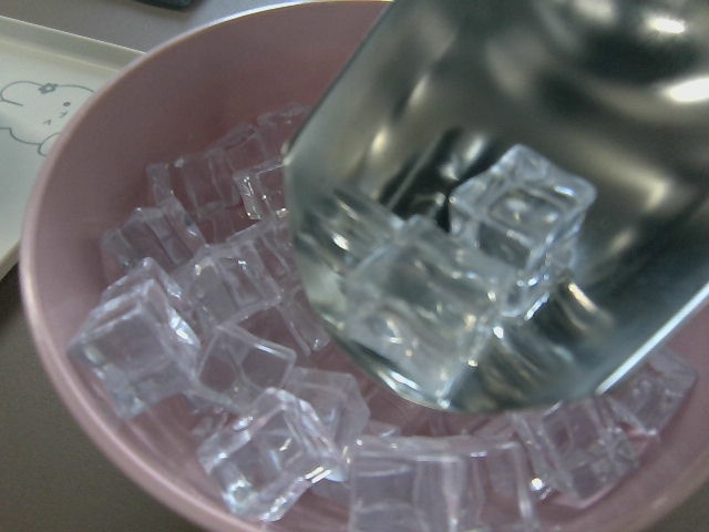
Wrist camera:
[INFO] the spot at x=577, y=284-the spot at x=123, y=50 closer to camera: The spot at x=577, y=284.
[INFO] range to the spot at x=614, y=367: 0.147 meters.
[INFO] depth at the spot at x=594, y=55: 0.148 meters.
